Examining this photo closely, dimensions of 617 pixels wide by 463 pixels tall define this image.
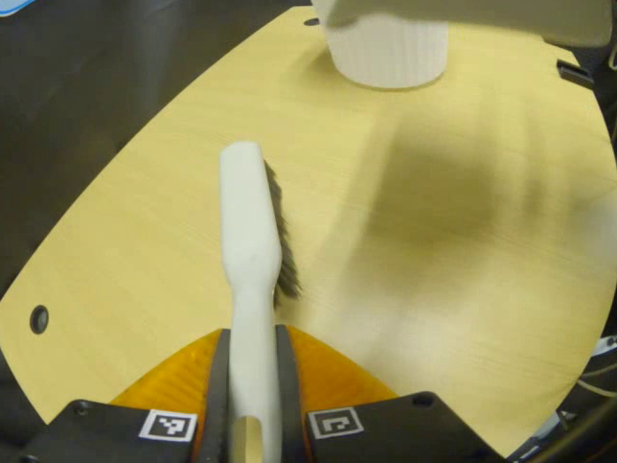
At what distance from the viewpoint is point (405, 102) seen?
35.7cm

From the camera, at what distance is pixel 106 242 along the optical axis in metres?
0.325

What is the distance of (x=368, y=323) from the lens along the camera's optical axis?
0.808 feet

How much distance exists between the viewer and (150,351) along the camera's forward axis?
0.251 metres

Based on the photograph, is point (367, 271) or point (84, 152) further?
point (84, 152)

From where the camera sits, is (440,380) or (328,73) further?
(328,73)

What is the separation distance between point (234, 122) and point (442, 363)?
1.350 feet

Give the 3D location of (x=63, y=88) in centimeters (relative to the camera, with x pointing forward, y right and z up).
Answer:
(27.8, -33.3, 22.0)

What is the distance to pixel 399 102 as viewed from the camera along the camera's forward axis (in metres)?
0.358

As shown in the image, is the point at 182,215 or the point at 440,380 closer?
the point at 440,380

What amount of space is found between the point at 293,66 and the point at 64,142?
0.396 metres

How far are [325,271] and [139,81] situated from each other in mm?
438

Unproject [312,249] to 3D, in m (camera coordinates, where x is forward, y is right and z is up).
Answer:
(0.287, 0.004, -0.020)

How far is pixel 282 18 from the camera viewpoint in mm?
568

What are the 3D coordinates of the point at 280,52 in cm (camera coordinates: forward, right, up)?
(47.7, -3.8, 37.5)

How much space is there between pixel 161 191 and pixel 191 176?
4.5cm

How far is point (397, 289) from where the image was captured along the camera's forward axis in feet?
0.840

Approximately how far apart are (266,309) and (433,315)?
0.162 metres

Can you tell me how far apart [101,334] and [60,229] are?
8.36 inches

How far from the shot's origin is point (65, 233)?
343 millimetres

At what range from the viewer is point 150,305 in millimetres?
276
